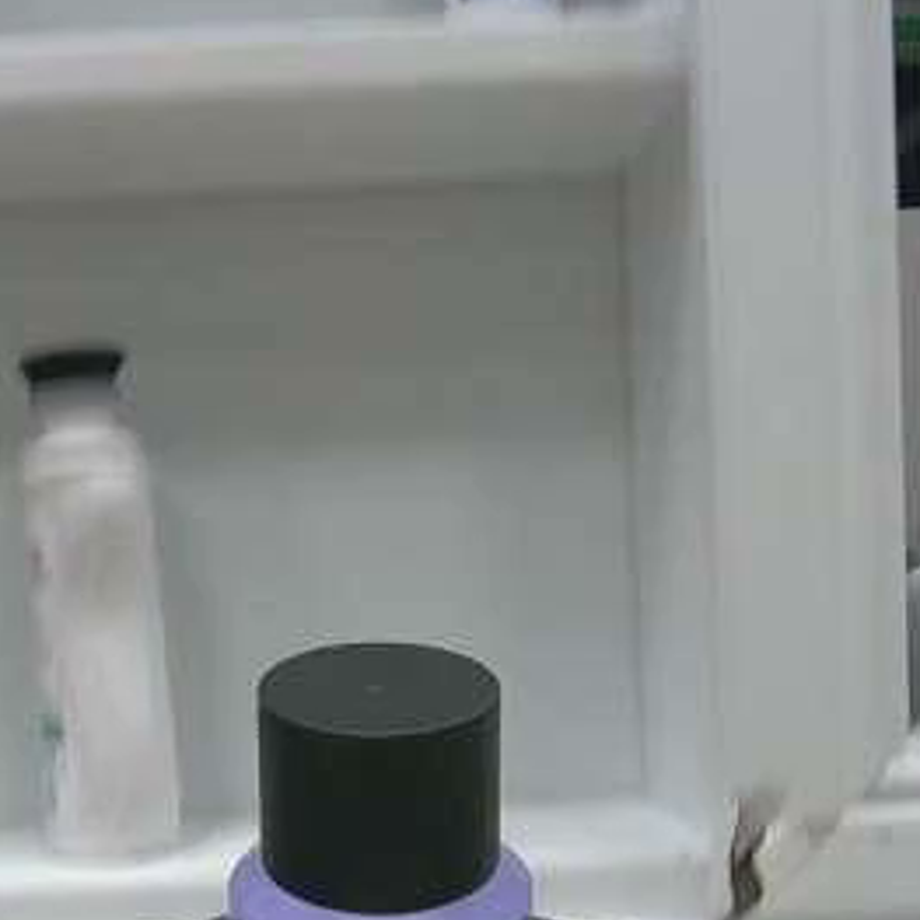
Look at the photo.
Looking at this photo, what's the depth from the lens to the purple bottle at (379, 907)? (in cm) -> 18.6
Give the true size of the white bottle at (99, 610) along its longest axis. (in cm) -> 14.5
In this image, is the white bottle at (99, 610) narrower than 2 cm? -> no
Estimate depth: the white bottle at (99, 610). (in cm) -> 39.2
